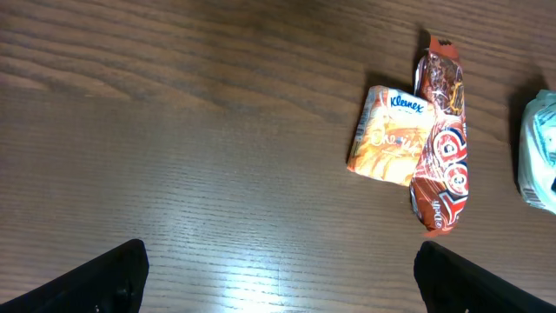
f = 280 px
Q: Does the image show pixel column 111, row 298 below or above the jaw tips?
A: Below.
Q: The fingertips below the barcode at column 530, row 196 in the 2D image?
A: Yes.
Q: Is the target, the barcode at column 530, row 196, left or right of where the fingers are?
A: Right.
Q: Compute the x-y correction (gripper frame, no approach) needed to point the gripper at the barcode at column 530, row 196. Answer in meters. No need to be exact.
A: Right: 0.24 meters, down: 0.08 meters.
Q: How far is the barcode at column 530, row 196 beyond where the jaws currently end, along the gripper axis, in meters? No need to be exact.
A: 0.16 meters.
